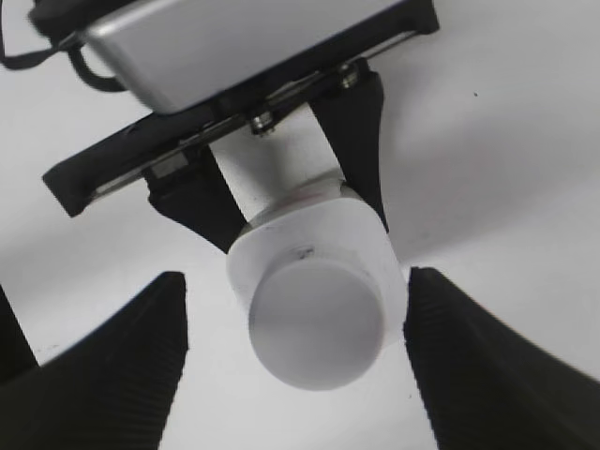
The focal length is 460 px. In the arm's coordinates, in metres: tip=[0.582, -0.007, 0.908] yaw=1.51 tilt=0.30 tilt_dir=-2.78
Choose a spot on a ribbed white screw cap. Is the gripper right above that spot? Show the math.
Ribbed white screw cap: pixel (315, 323)
Where the gripper would land: (300, 296)
Error right in the picture ≈ 0.004 m
Error up in the picture ≈ -0.008 m
Picture right, in the arm's axes = (cos(yaw), sin(yaw)) = (cos(1.51), sin(1.51)) = (0.061, 0.998)
Picture up, in the arm's axes = (-sin(yaw), cos(yaw)) = (-0.998, 0.061)
Move = error right × picture right + error up × picture up = 0.004 × (0.061, 0.998) + (-0.008) × (-0.998, 0.061) = (0.008, 0.004) m
Goal = tip + move = (0.582, -0.007) + (0.008, 0.004) = (0.590, -0.003) m
Distance to move = √(0.008² + 0.004²) = 0.009 m
Lined up (within 0.02 m)? 0.009 < 0.02, so yes
